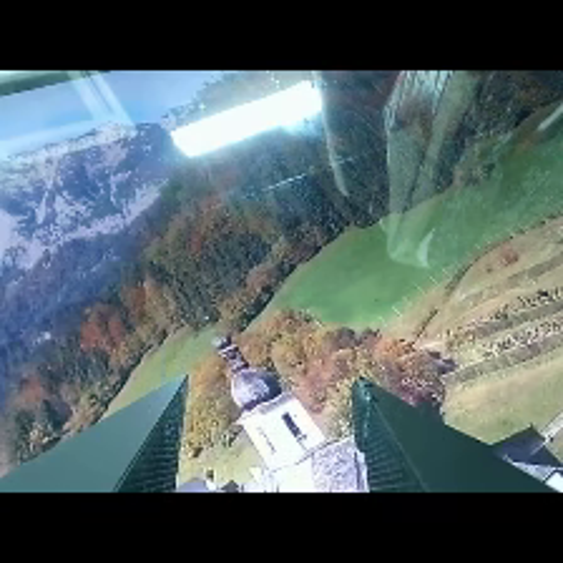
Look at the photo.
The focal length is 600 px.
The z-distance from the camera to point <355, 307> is 586 mm.
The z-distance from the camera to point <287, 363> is 539 mm.
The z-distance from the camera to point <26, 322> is 543 mm.
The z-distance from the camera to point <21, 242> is 600 mm.
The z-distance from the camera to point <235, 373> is 528 mm.
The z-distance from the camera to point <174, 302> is 568 mm.
